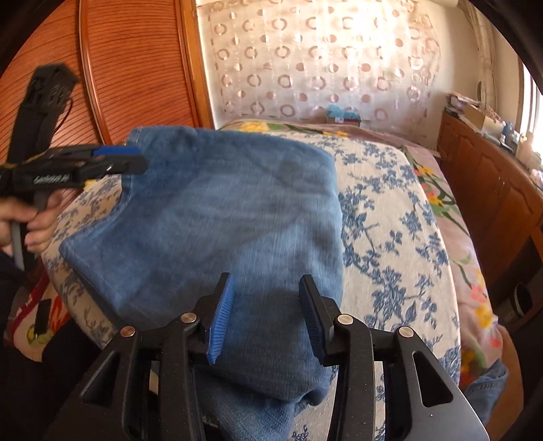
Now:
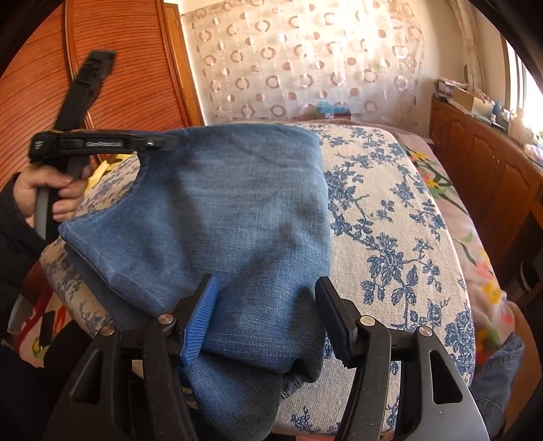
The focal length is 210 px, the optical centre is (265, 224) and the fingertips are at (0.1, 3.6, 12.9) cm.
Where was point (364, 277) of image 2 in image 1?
[368, 311]
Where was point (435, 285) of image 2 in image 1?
[431, 321]
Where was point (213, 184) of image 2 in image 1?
[229, 205]
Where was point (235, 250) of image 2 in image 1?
[250, 274]
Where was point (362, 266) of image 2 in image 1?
[367, 300]
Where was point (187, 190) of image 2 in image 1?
[200, 208]
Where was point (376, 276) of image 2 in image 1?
[379, 311]
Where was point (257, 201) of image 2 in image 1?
[275, 226]
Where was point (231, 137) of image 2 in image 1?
[247, 149]
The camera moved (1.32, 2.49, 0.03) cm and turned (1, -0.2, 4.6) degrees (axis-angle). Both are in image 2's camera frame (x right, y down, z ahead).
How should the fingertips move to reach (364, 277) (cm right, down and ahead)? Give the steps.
Match in image 1: (368, 311)
Lens distortion: too large to triangulate
Depth by eye ≈ 13.6 cm
Right of the camera ≈ 7.2 cm
Down from the camera ≈ 3.8 cm
From the fingertips = (right, down, depth) − fingertips = (7.2, 3.8, 13.6) − (0.1, 3.6, 12.9) = (7.1, 0.2, 0.7) cm
Would the fingertips close on that exact spot? no
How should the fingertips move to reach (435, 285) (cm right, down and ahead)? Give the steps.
Match in image 1: (431, 321)
Lens distortion: too large to triangulate
Depth by eye ≈ 11.5 cm
Right of the camera ≈ 13.0 cm
Down from the camera ≈ 4.6 cm
From the fingertips = (right, down, depth) − fingertips = (13.0, 4.6, 11.5) − (0.1, 3.6, 12.9) = (12.9, 1.0, -1.4) cm
Would the fingertips close on that exact spot? no
